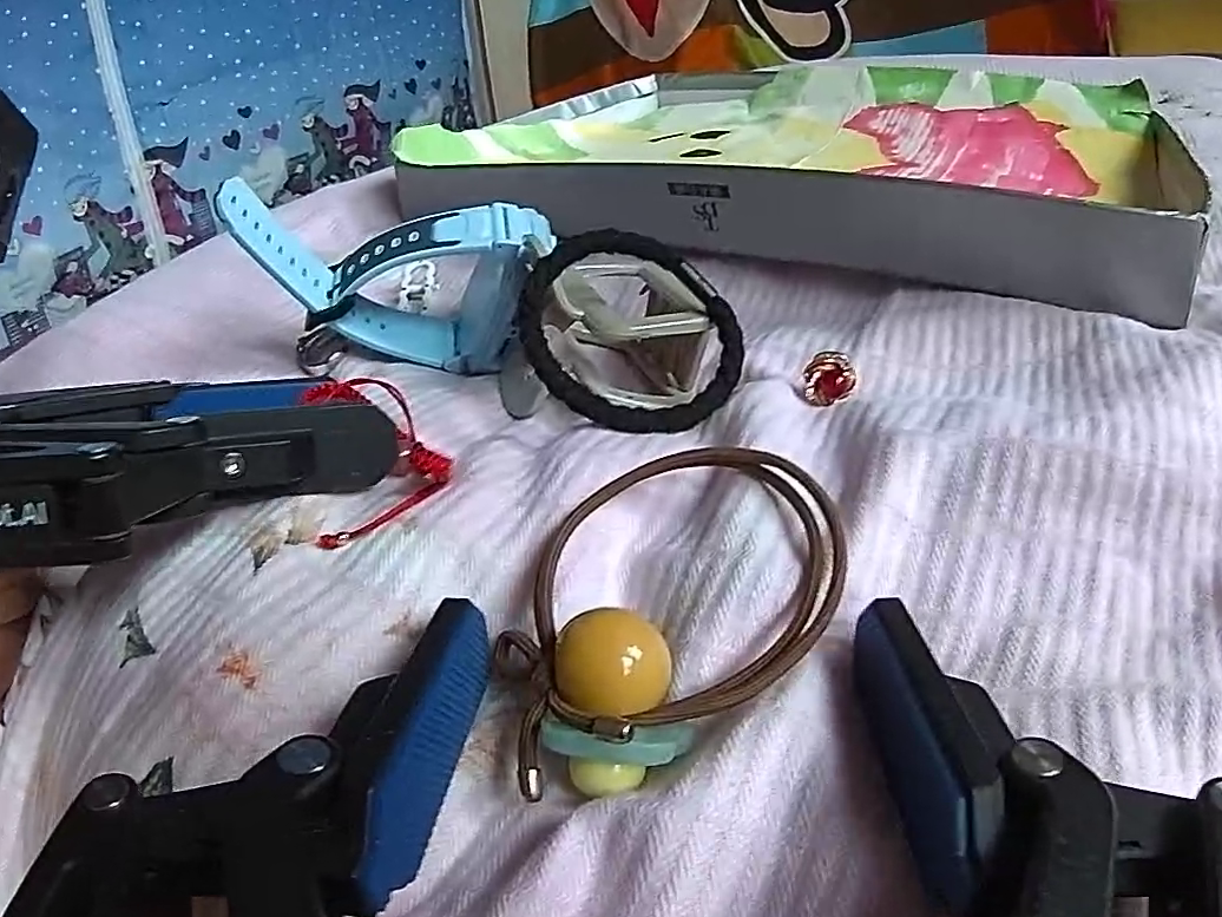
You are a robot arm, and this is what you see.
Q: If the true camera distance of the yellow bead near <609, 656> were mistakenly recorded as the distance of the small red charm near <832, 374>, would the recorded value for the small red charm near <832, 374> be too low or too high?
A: Too low.
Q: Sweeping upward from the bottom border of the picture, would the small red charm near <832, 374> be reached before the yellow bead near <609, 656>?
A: No.
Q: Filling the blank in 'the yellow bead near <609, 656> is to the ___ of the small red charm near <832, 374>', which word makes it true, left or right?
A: Left.
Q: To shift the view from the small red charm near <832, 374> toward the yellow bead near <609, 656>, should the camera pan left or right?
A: Left.
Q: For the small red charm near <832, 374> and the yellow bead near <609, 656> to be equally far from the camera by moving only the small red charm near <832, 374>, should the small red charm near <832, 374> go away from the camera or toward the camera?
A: Toward the camera.
